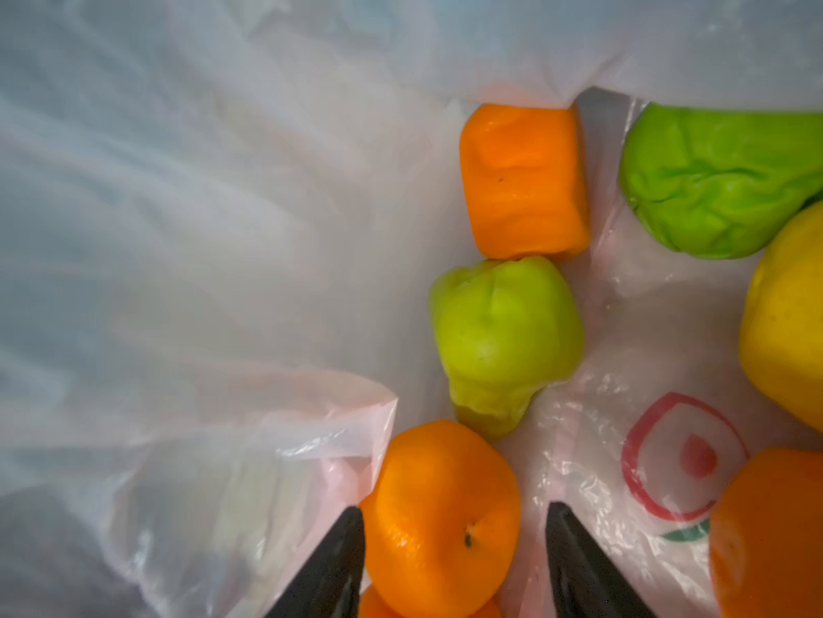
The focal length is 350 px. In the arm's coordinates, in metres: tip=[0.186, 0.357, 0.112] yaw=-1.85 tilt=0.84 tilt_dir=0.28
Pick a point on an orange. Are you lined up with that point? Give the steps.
Orange: pixel (442, 497)
Where the gripper would land, going straight down: (517, 483)
Error right in the picture: about -0.018 m
Error up in the picture: about -0.002 m
Picture right, in the arm's axes = (cos(yaw), sin(yaw)) = (cos(-1.85), sin(-1.85)) = (-0.276, -0.961)
Picture up, in the arm's axes = (-sin(yaw), cos(yaw)) = (0.961, -0.276)
Move = error right * picture right + error up * picture up = -0.018 * (-0.276, -0.961) + (-0.002) * (0.961, -0.276) = (0.003, 0.018) m
Target = tip + move = (0.186, 0.357) + (0.003, 0.018) = (0.189, 0.375) m
Distance to move = sqrt(0.003^2 + 0.018^2) = 0.018 m
Lined up (within 0.02 m)? 0.018 < 0.02, so yes
